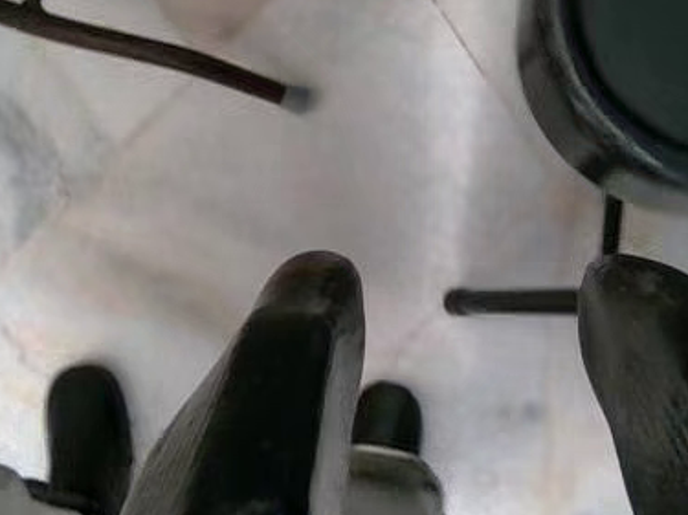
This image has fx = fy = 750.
1. How far back from the lens is the tiled floor seen at [178, 160]? (Unit: millimeters) Just the number.
702
2. Less than 300 millimetres between the lens and pixel [459, 21]?
Nope
3. distance camera pixel [578, 228]
(Unit: millimeters) Just the number.
650
4. Camera-to-pixel [575, 231] range? (Unit: millimeters) Just the number.
650
5. Need depth of pixel [66, 464] from the camera. (Unit: millimeters) Just the number.
633
